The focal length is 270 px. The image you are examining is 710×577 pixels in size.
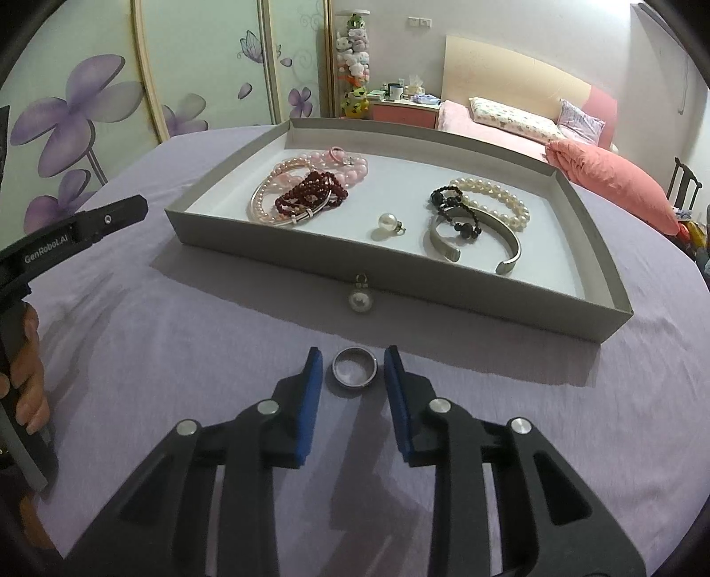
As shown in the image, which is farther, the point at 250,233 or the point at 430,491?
the point at 250,233

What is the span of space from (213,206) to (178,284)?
8.7cm

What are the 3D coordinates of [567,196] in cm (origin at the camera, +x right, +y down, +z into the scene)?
(21.4, -9.3, 19.8)

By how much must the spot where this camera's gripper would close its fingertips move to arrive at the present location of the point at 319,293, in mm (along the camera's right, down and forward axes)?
(-21, -35, 27)

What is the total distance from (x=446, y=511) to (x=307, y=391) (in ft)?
0.198

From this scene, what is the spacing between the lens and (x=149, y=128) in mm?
586

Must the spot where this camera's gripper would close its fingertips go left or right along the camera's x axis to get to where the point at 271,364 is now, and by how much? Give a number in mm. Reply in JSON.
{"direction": "left", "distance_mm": 42}

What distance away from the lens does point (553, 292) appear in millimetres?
110

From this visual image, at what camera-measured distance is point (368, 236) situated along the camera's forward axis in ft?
0.608

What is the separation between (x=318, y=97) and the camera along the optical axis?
1670 mm

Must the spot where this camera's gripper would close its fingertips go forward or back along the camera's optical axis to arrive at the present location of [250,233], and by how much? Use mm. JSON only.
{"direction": "forward", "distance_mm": 21}

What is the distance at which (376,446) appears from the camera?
0.337 ft

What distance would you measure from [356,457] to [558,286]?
17.3cm

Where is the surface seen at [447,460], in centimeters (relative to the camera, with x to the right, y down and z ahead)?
(2.4, 4.4, 5.7)

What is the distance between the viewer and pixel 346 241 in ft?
0.433

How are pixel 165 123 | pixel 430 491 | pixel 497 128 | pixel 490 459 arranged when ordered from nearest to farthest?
pixel 490 459 < pixel 430 491 < pixel 165 123 < pixel 497 128

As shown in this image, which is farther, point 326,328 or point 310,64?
point 310,64

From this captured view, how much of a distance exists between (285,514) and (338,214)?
194 millimetres

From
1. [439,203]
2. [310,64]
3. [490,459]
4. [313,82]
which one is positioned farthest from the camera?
[313,82]

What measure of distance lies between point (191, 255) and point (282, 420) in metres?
0.160

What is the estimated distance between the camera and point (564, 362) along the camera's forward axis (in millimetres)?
121

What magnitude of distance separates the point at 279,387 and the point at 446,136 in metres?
0.288

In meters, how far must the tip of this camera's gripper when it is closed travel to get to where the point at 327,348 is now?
0.017

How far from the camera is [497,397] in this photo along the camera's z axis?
0.114 metres

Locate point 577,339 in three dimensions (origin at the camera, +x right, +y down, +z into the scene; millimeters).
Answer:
(143, 32, 130)

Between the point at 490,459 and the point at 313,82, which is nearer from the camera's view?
the point at 490,459

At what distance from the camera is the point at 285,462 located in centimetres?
6.3
